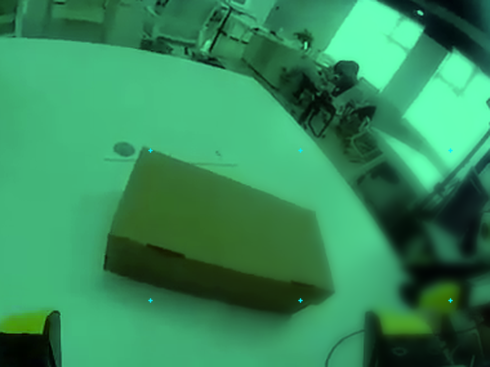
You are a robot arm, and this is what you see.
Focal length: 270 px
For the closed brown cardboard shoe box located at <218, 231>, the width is 0.169 m.
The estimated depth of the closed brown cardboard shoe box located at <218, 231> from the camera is 0.317 m.
